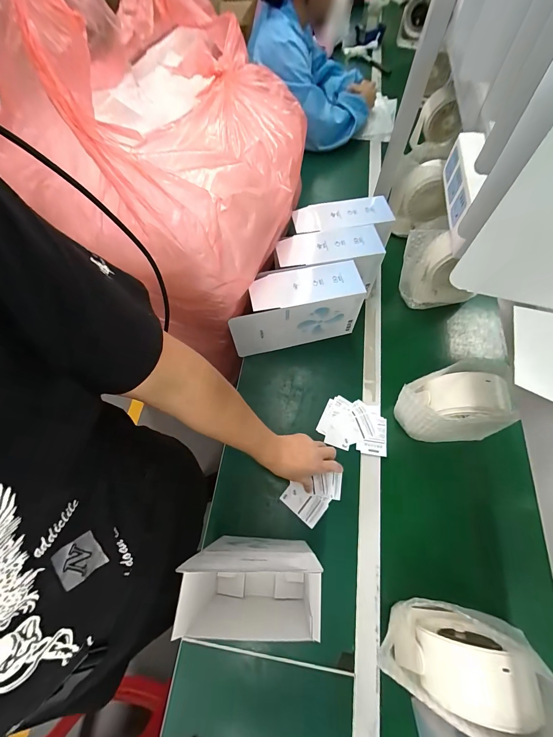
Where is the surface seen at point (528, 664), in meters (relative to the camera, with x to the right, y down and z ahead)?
(0.300, 0.352, 0.350)

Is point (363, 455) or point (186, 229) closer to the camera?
point (186, 229)

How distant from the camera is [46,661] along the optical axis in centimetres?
22.2

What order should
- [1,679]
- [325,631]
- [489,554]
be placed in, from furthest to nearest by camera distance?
[489,554]
[325,631]
[1,679]

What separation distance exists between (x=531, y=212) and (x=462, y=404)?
0.40 metres

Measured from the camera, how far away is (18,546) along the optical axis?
202 millimetres

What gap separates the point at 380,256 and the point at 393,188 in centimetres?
38.1

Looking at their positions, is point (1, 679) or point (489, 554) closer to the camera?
point (1, 679)

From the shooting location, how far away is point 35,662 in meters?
0.22

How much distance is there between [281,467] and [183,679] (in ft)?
1.53

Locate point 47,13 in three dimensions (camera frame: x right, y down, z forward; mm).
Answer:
(-255, -395, 327)

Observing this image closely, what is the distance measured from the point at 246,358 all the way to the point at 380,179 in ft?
2.23

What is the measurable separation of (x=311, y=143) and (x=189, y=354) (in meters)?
1.08

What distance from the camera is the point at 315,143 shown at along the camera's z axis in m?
1.06

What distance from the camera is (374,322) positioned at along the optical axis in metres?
0.76

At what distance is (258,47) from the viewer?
39.13 inches

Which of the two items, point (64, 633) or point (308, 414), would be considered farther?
point (308, 414)

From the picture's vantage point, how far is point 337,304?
627 millimetres

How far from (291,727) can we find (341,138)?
1558mm

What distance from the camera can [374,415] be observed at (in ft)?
2.19

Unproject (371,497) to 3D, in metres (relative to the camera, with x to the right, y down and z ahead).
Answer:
(0.191, 0.261, 0.592)

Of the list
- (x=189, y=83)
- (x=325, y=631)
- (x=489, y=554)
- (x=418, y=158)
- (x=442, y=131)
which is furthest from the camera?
(x=442, y=131)

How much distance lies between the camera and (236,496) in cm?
59.8
